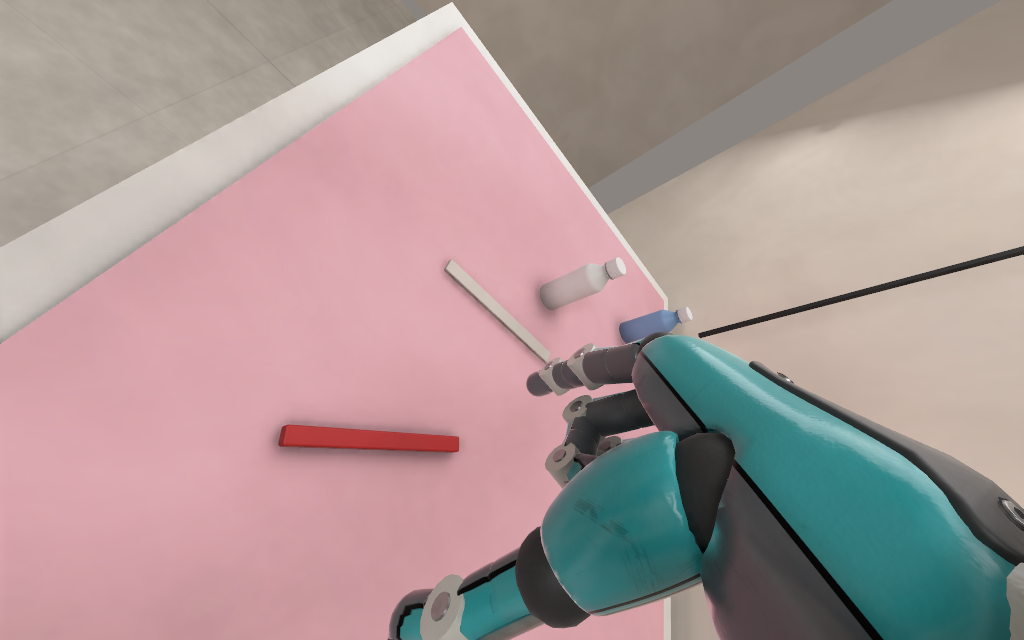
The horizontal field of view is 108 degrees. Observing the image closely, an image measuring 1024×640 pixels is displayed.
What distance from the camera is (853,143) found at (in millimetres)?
1014

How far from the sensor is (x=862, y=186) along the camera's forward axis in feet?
2.985

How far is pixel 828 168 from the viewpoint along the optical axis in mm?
1017

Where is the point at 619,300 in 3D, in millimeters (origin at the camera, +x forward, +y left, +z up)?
(787, -225, 41)

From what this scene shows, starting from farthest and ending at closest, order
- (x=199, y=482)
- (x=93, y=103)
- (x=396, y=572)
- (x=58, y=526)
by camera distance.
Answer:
1. (x=93, y=103)
2. (x=396, y=572)
3. (x=199, y=482)
4. (x=58, y=526)

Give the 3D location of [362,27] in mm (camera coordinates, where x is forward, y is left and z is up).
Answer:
(2091, 832, 1629)

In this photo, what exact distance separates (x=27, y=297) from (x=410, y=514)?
0.289 meters

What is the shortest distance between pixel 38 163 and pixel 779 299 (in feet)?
6.373

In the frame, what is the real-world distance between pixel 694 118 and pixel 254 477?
316.2cm

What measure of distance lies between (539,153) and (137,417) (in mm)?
685

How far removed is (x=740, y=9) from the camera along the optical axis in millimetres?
2165

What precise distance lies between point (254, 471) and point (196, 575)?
0.200 feet

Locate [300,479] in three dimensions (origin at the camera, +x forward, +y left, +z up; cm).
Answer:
(28.0, 15.8, -11.9)

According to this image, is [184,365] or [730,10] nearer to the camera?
[184,365]

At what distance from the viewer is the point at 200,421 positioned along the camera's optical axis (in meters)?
0.249

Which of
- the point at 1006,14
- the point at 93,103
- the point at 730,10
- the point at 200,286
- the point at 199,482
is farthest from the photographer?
the point at 730,10

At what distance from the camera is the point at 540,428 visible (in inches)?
19.24

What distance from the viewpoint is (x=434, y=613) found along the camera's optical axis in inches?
2.69

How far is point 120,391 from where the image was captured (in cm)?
22.7

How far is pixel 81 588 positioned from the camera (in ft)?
0.641

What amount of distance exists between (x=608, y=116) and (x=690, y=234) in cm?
194.7

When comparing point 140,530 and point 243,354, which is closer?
point 140,530

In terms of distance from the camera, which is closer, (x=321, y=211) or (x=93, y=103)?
(x=321, y=211)
